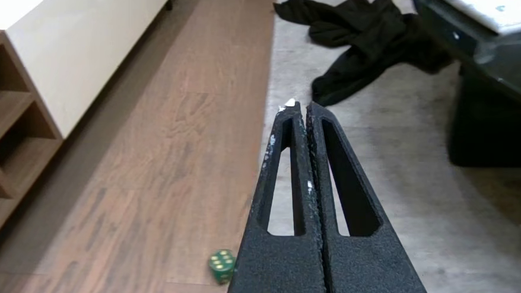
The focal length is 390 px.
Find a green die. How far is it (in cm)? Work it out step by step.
Location: (222, 266)
Edge pixels: (221, 249), (221, 284)
Apparent size = 284 - 249 = 35 px
Actual size ≈ 6.5 cm
Distance = focal length · actual size / apparent size = 390 · 6.5 / 35 = 72.4 cm
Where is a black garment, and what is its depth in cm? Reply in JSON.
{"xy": [365, 34], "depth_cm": 126.8}
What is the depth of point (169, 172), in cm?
98.7
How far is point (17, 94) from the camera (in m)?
0.796
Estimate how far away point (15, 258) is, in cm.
82.8
